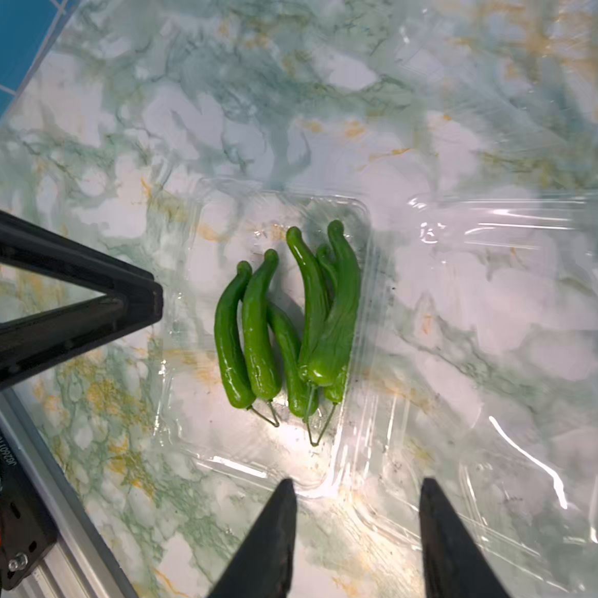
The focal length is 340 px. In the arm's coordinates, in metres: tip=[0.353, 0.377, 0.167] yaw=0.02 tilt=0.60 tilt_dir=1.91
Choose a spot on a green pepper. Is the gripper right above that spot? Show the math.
Green pepper: at (233, 374)
Spot straight below the gripper: (390, 405)
Offset right in the picture: about -0.110 m
Offset up in the picture: about 0.018 m
Picture right, in the arm's axes = (cos(yaw), sin(yaw)) = (cos(0.02), sin(0.02)) = (1.000, 0.020)
Picture up, in the arm's axes = (-sin(yaw), cos(yaw)) = (-0.020, 1.000)
Move = offset right * picture right + offset up * picture up = -0.110 * (1.000, 0.020) + 0.018 * (-0.020, 1.000) = (-0.110, 0.016) m
New position = tip + move = (0.353, 0.377) + (-0.110, 0.016) = (0.243, 0.393) m
Distance to move = sqrt((-0.110)^2 + 0.016^2) = 0.111 m
Lined up (within 0.02 m)? 0.111 >= 0.02, so no
